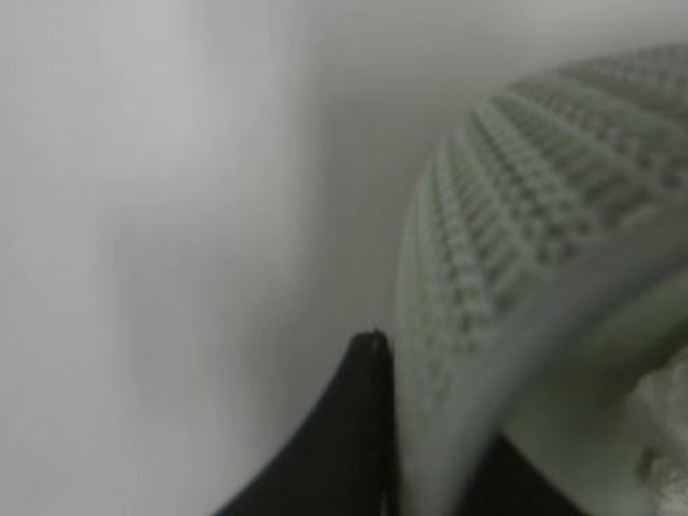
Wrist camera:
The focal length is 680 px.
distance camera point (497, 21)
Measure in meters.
Around 0.152 meters.
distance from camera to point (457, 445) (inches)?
Around 3.3 inches.
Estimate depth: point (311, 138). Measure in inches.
Around 6.3 inches.
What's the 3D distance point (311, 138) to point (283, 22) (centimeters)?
Around 2.7 centimeters.
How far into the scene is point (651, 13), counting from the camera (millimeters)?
Around 152 millimeters.
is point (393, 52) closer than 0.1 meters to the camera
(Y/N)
N.
